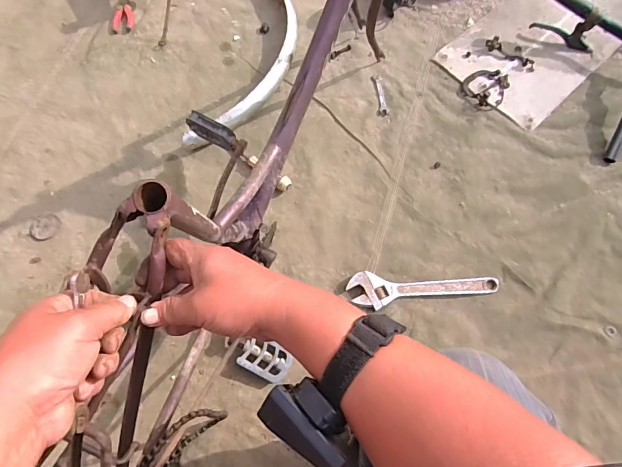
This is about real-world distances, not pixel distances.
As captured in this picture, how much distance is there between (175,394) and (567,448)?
0.538 m

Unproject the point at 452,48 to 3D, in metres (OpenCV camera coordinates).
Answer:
(0.345, -0.452, 0.979)

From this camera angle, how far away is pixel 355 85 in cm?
95.4

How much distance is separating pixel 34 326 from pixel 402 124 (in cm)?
81.9

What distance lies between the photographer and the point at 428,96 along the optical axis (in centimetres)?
94.0

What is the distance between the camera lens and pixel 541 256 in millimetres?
802

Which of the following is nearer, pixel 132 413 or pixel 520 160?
pixel 132 413

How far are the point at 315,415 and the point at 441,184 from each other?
68.4 cm

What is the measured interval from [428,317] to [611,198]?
47.7cm

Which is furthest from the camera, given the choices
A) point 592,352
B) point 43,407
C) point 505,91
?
point 505,91

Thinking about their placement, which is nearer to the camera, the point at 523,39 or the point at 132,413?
the point at 132,413

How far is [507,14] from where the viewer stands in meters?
1.007

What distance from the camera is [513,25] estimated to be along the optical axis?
0.997m

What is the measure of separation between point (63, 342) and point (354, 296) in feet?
1.878

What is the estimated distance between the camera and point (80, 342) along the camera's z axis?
27.4 centimetres

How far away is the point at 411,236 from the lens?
0.819 meters

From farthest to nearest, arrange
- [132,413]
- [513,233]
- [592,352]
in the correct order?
[513,233] > [592,352] > [132,413]

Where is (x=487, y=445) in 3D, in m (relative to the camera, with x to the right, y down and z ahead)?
(0.096, 0.115, 0.218)

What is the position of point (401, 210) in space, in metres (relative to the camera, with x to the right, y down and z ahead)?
(0.189, -0.048, 0.840)

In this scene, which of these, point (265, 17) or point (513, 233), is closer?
point (513, 233)

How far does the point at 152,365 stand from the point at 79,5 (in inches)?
36.63

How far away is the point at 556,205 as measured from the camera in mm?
853

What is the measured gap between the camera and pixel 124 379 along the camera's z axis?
740 mm
